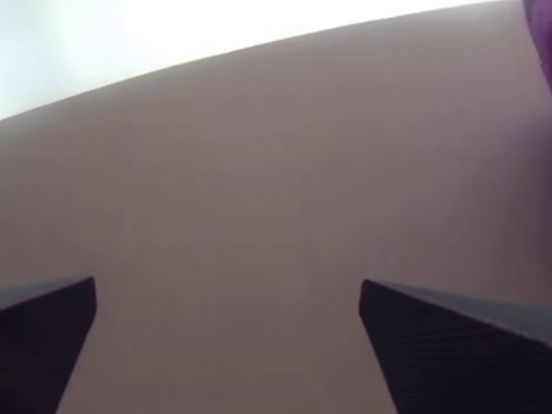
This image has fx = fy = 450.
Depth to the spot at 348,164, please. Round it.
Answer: about 39 centimeters
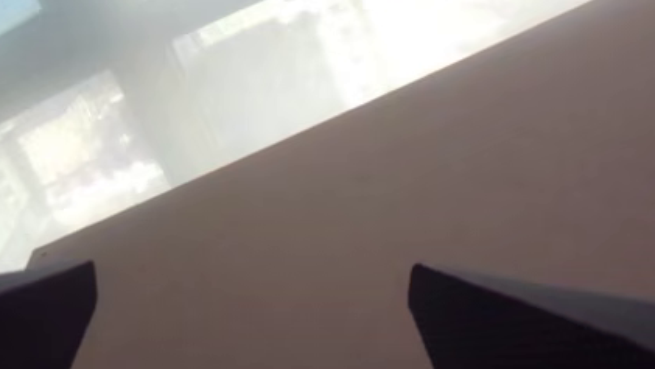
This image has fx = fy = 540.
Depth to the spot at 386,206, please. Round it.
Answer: about 38 centimeters
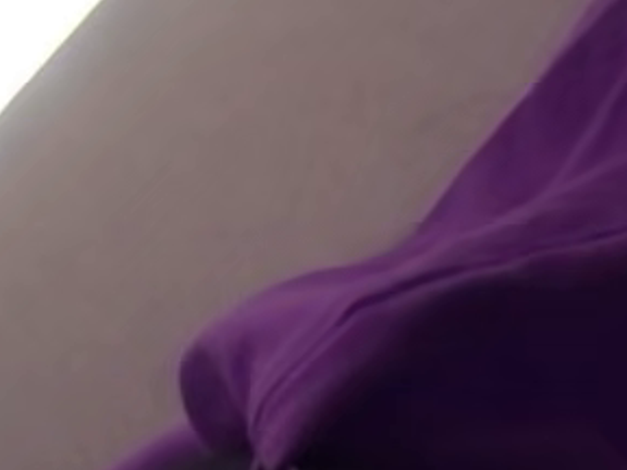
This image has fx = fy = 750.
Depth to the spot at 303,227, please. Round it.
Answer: about 24 centimeters
